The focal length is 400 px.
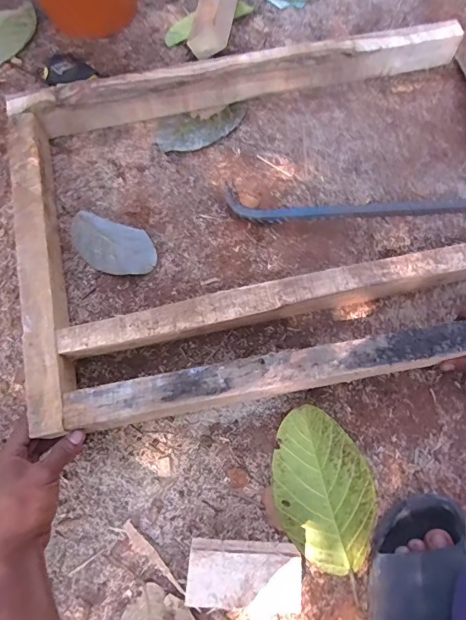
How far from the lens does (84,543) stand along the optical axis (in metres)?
0.47

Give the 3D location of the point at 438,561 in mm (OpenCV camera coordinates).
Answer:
(220, 270, 425)

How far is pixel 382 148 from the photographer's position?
641mm

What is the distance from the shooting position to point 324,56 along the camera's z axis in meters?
0.63

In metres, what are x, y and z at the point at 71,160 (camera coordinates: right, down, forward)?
(-0.248, -0.230, 0.624)

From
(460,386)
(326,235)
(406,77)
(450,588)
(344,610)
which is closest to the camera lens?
(450,588)

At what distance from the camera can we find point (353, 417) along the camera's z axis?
509 mm

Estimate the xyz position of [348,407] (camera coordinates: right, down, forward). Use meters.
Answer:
(0.149, 0.126, 0.514)

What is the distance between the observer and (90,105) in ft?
1.97

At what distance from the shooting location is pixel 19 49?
27.13 inches

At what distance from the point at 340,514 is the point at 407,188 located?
1.581 feet

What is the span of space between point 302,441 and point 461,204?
1.226ft

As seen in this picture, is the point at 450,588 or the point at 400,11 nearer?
the point at 450,588

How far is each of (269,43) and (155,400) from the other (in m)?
0.64

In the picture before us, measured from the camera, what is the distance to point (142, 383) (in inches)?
17.80

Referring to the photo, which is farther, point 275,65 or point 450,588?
point 275,65

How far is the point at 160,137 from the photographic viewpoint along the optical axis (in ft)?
2.08

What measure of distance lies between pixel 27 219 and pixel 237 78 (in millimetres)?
378

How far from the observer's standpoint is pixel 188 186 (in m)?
0.62

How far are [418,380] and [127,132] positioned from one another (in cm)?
57.2

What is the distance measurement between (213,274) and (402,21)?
610mm

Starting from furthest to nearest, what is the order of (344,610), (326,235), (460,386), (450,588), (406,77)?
(406,77)
(326,235)
(460,386)
(344,610)
(450,588)
